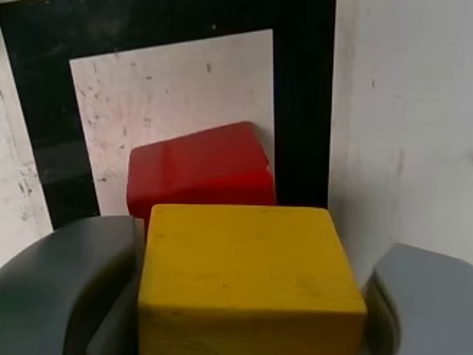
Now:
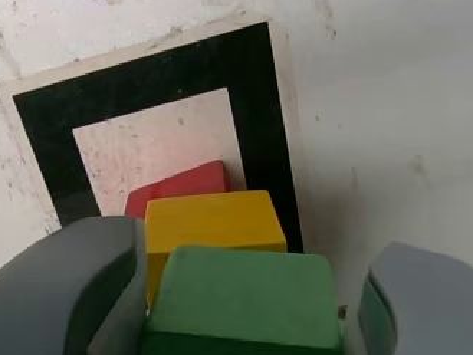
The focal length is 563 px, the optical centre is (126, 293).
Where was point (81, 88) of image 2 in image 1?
[88, 6]
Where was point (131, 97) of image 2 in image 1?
[151, 26]
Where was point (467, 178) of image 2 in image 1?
out of view
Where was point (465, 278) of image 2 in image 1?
on the gripper
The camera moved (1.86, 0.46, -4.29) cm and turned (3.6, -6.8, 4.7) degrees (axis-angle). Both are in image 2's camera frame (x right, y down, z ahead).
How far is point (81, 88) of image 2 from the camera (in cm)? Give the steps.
Same point in image 1: (88, 6)
Lens distortion: small
With the camera's turn undone = (88, 6) rotated by (-3.6, 6.8, -4.7) degrees = (134, 51)
Shift in x = 134 - 81 = 53 px
Pixels from centre = 134 - 126 = 8 px
Depth = (focal length * move right - pixels from centre * move ahead) / shift = (563 * 1.86 - 8 * (-4.29)) / 53 = (1047.18 - (-34.32)) / 53 = 1081.5 / 53 = 20.4 cm
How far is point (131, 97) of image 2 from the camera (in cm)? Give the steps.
Same point in image 1: (151, 26)
Lens distortion: small
With the camera's turn undone = (151, 26) rotated by (-3.6, 6.8, -4.7) degrees = (197, 62)
Shift in x = 197 - 131 = 66 px
Pixels from centre = 197 - 126 = 71 px
Depth = (focal length * move right - pixels from centre * move ahead) / shift = (563 * 1.86 - 71 * (-4.29)) / 66 = (1047.18 - (-304.59)) / 66 = 1351.77 / 66 = 20.5 cm
